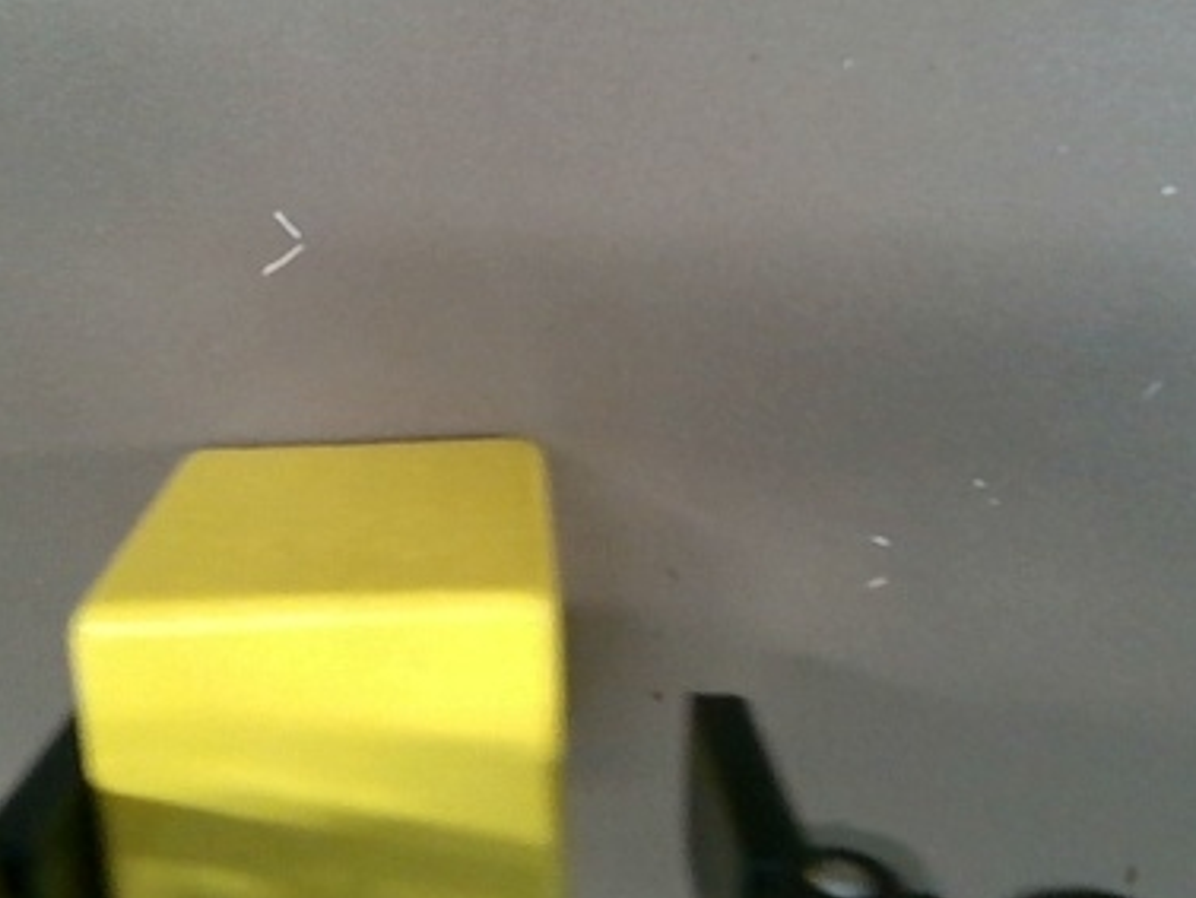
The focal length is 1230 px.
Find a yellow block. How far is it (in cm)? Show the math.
Pixel: (322, 639)
Edge pixels: (84, 735), (562, 718)
Size in pixels = sqrt((562 - 84)**2 + (735 - 718)**2) = 478 px
Physical size ~ 4.8 cm
Distance from the camera = focal length * physical size / size in pixels = 1230 * 4.8 / 478 = 12.4 cm
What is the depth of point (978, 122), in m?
0.159
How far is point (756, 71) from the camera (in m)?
0.158
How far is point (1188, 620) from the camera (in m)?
0.173
